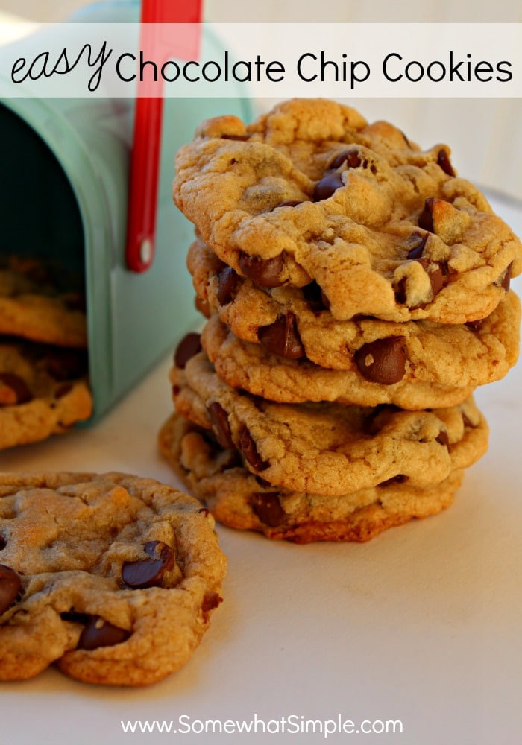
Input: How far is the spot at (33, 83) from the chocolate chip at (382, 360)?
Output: Approx. 118 mm
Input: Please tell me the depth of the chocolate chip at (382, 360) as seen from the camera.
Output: Approx. 278 mm
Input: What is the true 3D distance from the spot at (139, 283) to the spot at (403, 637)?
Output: Approx. 135 mm
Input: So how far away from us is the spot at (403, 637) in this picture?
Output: Approx. 279 mm
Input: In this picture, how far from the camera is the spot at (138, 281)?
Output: Approx. 362 mm
